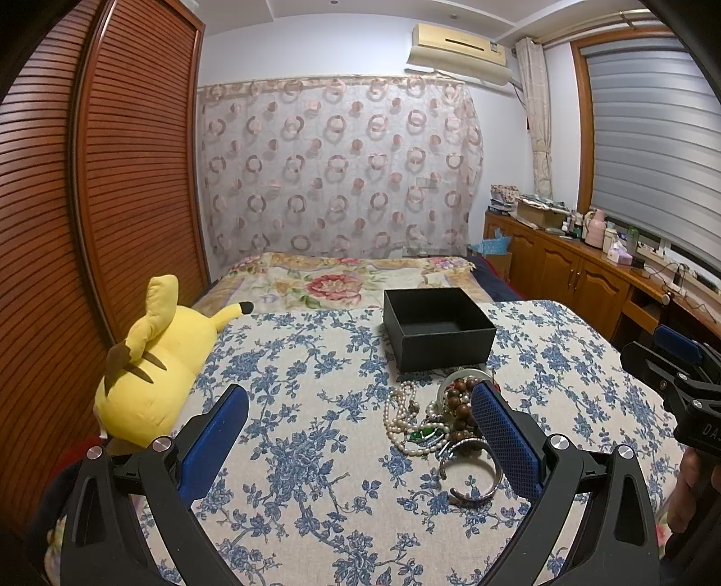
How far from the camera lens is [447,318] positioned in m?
0.445

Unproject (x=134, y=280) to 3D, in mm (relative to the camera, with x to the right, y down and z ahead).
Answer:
(-737, -88, 681)

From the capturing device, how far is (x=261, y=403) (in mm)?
291

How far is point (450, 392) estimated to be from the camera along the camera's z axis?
0.877 ft

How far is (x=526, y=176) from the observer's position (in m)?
1.967

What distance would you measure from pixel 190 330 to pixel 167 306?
0.082 meters

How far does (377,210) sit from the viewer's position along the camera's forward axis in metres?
2.109

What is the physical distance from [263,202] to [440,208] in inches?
55.92

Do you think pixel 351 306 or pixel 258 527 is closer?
pixel 258 527

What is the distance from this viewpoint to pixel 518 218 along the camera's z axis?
5.764 feet

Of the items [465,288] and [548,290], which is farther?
[548,290]

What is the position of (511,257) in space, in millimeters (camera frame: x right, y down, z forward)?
(1132, -370, 1840)

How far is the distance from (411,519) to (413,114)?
2340 millimetres

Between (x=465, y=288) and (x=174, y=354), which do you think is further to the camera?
(x=465, y=288)

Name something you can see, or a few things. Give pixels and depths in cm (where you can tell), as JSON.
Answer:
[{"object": "pearl necklace", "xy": [401, 422]}, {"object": "wooden wardrobe", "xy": [90, 203]}, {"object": "yellow plush toy", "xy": [158, 365], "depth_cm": 46.5}]

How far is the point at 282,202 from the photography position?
1.996 metres

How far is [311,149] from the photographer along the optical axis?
1843mm

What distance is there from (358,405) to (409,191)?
2076 mm
